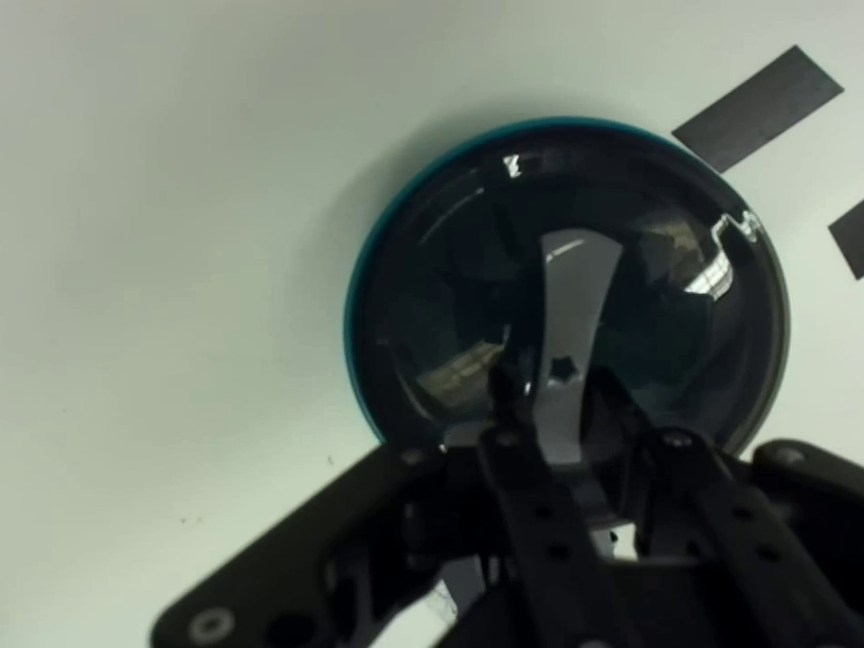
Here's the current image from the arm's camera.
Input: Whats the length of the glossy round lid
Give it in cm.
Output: 12 cm
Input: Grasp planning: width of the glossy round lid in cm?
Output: 8 cm
